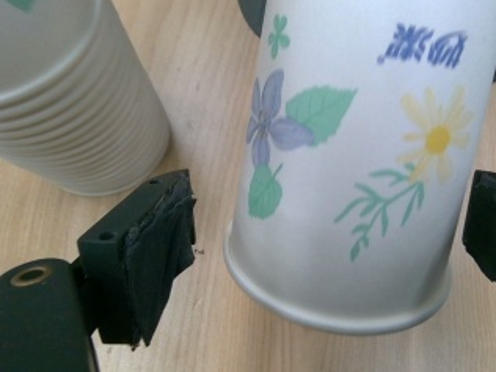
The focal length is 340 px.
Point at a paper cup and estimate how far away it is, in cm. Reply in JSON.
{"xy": [377, 65], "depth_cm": 5.6}
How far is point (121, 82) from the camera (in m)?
0.129
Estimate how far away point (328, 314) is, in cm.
7.5
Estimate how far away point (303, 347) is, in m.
0.172
